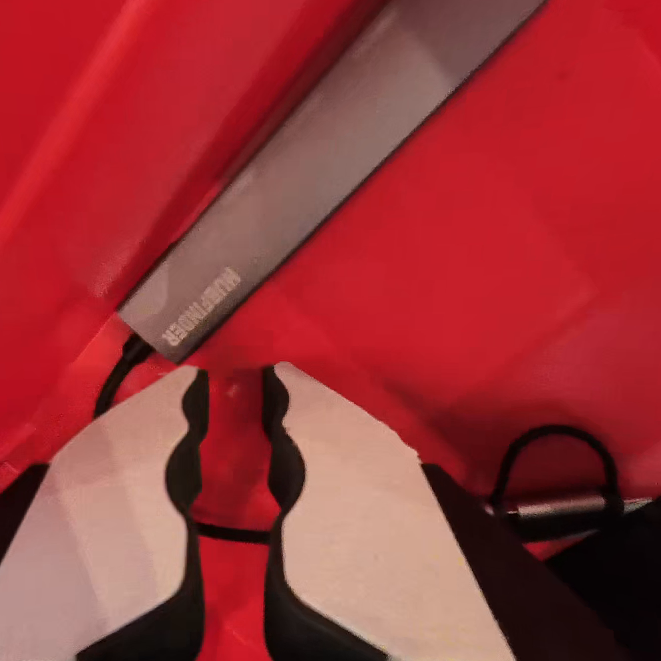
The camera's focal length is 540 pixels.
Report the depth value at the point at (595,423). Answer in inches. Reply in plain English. The distance between the lens and the point at (595,423) is 5.9 inches.
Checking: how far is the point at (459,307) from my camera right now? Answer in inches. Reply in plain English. The point at (459,307) sits 5.5 inches from the camera.
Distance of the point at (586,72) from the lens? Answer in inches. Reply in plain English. The camera's distance to the point at (586,72) comes out to 4.8 inches.
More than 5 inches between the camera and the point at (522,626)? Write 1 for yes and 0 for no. 0
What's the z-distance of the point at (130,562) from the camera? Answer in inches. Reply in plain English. The z-distance from the camera to the point at (130,562) is 2.7 inches.
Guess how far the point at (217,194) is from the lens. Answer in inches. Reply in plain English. Judging by eye, the point at (217,194) is 4.8 inches from the camera.
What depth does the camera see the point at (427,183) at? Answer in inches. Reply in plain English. The scene depth at the point at (427,183) is 5.1 inches.
